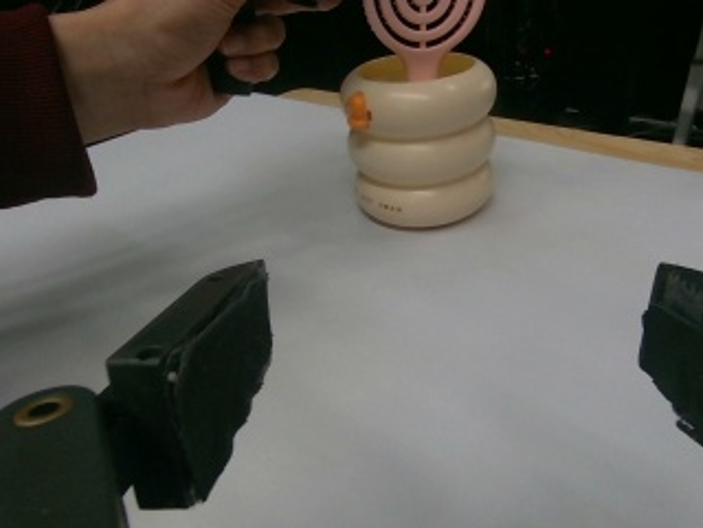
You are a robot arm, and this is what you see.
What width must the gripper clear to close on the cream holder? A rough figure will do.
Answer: about 4 in
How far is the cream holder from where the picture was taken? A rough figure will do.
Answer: about 11 in
